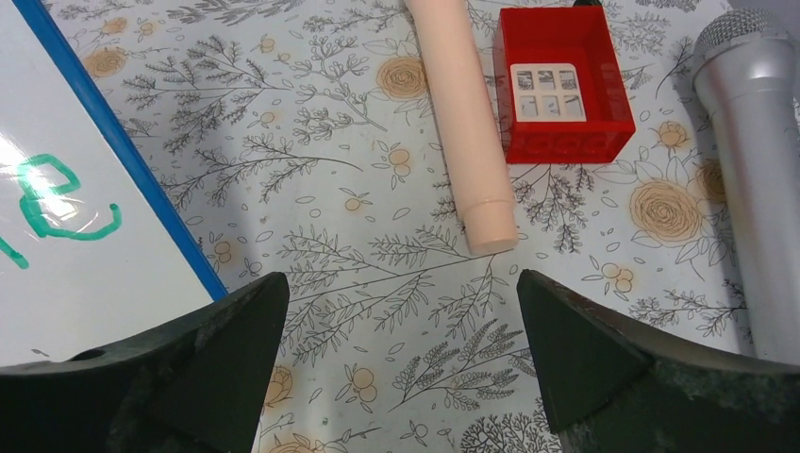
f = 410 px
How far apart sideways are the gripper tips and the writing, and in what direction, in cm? left by 13 centimeters
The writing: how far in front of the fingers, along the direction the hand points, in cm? 2 centimeters
